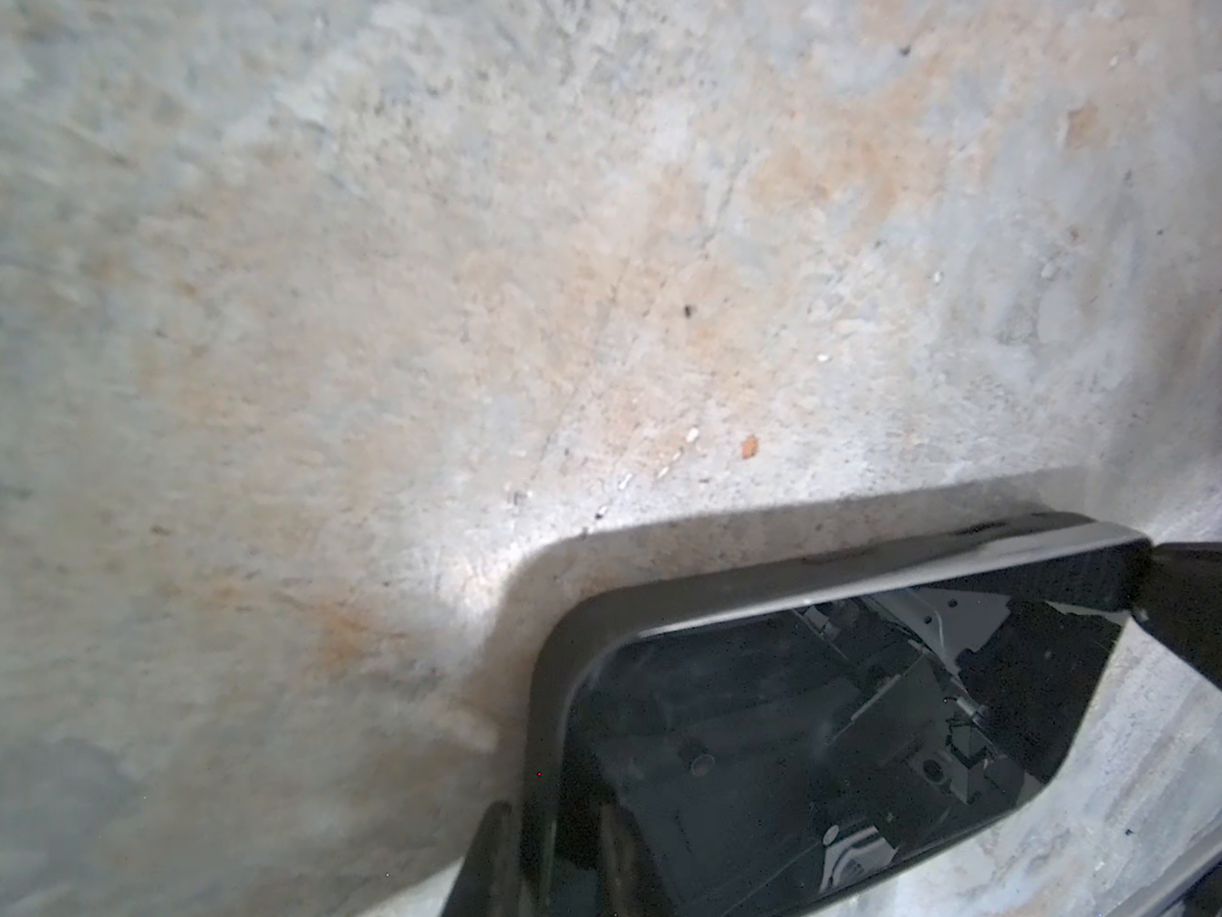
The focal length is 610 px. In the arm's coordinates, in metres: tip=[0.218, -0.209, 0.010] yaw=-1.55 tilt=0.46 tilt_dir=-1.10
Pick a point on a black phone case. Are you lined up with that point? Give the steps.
Black phone case: pixel (545, 705)
Spot straight below the gripper: (538, 838)
Gap right in the picture ≈ -0.001 m
Gap up in the picture ≈ 0.023 m
Picture right, in the arm's axes = (cos(yaw), sin(yaw)) = (cos(-1.55), sin(-1.55)) = (0.021, -1.000)
Picture up, in the arm's axes = (-sin(yaw), cos(yaw)) = (1.000, 0.021)
Move = gap right × picture right + gap up × picture up = -0.001 × (0.021, -1.000) + 0.023 × (1.000, 0.021) = (0.023, 0.001) m
Target = tip + move = (0.218, -0.209) + (0.023, 0.001) = (0.241, -0.208) m
Length of the move = √(0.023² + 0.001²) = 0.023 m
Lined up (within 0.02 m)? 0.023 ≥ 0.02, so no
